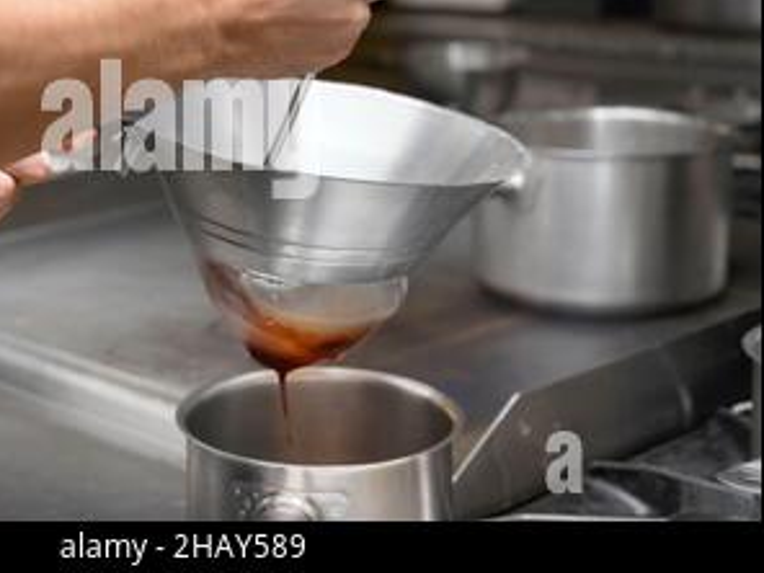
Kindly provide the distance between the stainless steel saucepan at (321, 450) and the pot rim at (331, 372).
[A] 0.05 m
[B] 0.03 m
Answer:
A
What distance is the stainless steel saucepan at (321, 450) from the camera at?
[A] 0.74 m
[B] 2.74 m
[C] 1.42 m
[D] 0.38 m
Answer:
C
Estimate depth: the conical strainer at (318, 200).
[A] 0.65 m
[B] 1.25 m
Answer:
B
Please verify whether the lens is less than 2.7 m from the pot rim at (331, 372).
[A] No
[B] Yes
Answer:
B
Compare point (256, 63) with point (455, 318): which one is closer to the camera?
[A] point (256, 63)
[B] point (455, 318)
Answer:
A
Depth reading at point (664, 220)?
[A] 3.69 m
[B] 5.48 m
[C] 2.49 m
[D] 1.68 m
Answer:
D
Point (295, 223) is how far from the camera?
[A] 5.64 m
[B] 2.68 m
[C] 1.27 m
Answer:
C
